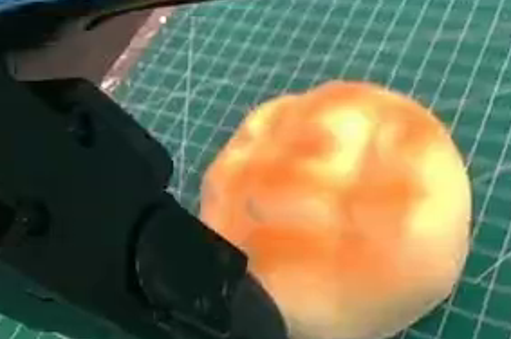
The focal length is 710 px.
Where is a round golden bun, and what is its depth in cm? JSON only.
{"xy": [343, 208], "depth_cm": 17.5}
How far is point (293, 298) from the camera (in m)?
0.17
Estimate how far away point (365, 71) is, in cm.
26.3
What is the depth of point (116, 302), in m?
0.09
